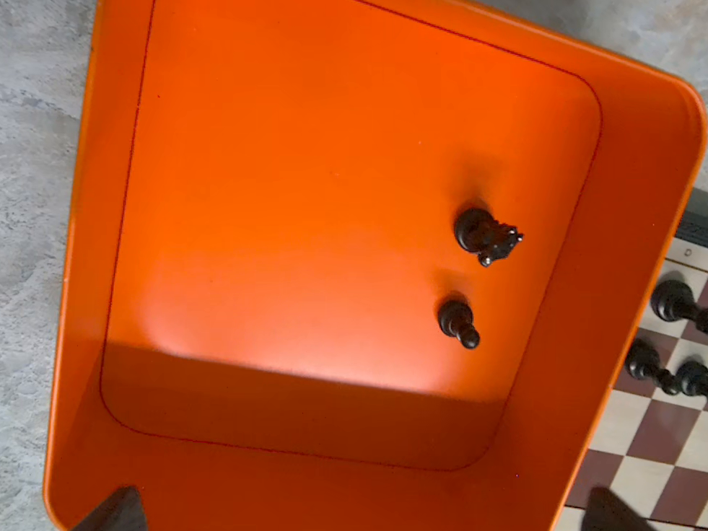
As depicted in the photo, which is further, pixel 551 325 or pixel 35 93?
pixel 551 325

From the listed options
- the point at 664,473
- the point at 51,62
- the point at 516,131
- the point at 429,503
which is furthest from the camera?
the point at 664,473

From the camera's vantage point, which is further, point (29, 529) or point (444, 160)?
point (29, 529)

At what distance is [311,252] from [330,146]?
4.2 cm

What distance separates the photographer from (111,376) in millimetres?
209

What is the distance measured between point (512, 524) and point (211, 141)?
190 millimetres

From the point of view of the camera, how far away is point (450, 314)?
0.215 m

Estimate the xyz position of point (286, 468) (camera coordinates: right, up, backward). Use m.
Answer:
(-0.030, -0.083, -0.223)

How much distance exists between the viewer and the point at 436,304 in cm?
21.9

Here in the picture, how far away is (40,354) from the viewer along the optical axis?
203 millimetres

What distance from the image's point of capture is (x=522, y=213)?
0.211 metres

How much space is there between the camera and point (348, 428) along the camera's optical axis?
9.15 inches

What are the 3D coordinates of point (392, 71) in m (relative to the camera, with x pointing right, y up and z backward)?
(0.015, 0.071, -0.184)

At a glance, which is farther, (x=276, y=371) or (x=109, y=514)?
(x=276, y=371)

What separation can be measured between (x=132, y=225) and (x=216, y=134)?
0.046m

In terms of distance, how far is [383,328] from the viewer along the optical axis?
0.219 m

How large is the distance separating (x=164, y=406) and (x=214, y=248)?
70mm

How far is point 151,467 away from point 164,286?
68mm

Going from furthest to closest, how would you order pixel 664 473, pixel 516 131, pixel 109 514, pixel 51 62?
pixel 664 473
pixel 516 131
pixel 51 62
pixel 109 514

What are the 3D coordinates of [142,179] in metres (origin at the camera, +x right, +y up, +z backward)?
(-0.080, 0.031, -0.184)

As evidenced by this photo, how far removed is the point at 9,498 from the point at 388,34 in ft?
0.803

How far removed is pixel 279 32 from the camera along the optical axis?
175 millimetres

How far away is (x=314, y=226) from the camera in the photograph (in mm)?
199
